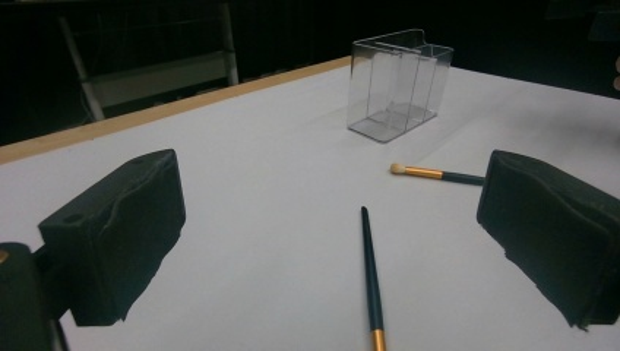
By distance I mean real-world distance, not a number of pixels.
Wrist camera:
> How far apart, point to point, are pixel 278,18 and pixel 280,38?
About 94 mm
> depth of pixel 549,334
About 178 mm
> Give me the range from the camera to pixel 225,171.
About 314 mm
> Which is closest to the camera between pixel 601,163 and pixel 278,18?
Pixel 601,163
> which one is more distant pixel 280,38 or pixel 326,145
Pixel 280,38
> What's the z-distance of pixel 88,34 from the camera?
About 1460 mm
